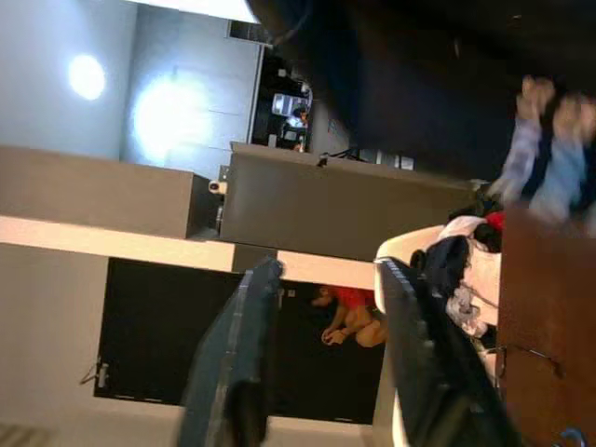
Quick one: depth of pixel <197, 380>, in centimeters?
7.2
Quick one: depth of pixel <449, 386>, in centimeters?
7.0
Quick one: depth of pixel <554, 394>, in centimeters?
59.4
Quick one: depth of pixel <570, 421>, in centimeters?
55.9
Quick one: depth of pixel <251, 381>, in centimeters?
6.8
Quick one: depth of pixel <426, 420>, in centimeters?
7.3
